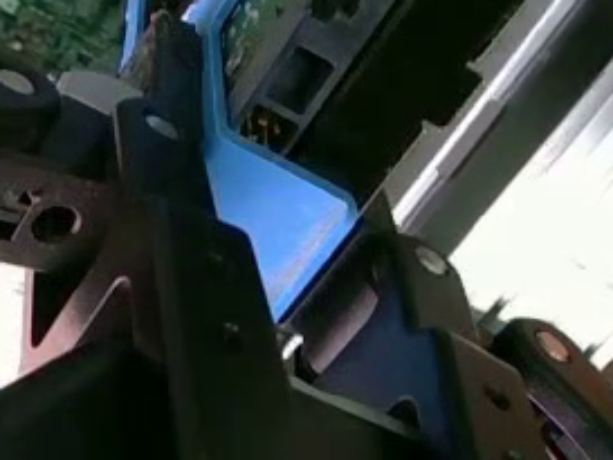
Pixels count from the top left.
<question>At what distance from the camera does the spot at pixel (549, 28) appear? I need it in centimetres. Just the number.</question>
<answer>29.8</answer>
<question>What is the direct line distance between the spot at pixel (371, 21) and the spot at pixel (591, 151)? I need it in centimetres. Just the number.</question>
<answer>43.0</answer>
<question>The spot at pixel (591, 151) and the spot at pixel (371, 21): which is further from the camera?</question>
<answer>spot at pixel (591, 151)</answer>
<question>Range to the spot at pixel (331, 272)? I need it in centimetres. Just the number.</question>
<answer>14.0</answer>
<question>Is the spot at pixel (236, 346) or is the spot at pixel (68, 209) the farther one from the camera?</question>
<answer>spot at pixel (68, 209)</answer>
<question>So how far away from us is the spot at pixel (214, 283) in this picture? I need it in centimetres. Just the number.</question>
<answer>9.2</answer>
